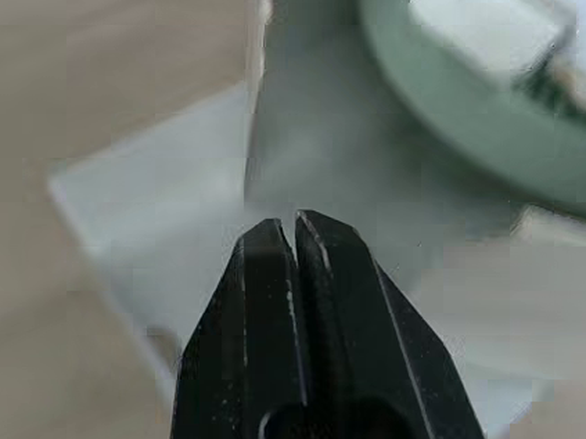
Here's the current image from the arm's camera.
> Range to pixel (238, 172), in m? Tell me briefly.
Its depth is about 0.177 meters.
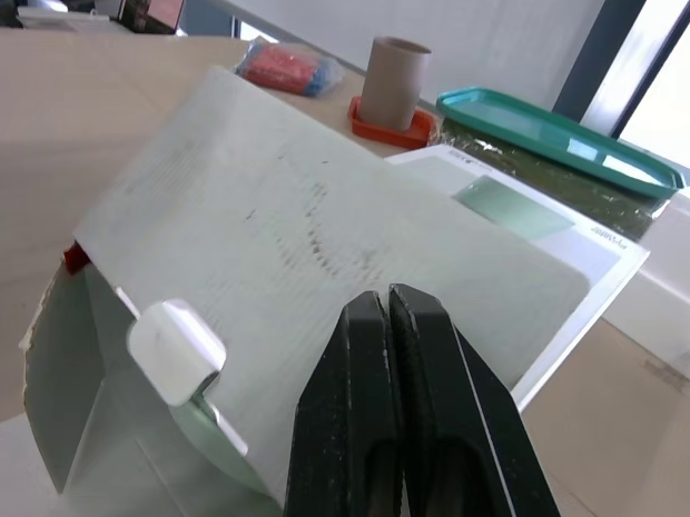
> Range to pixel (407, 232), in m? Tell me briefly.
Its depth is about 0.117 meters.
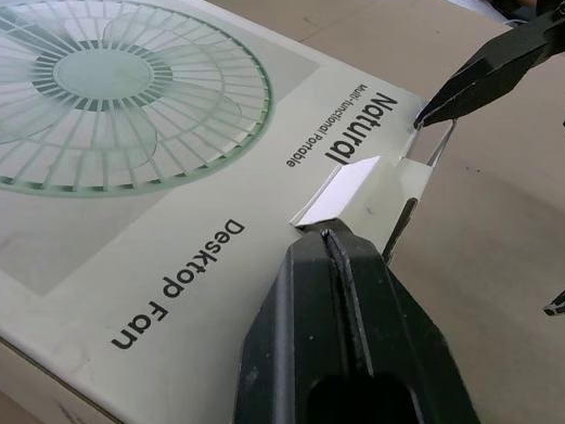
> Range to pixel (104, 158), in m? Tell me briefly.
Its depth is about 0.114 meters.
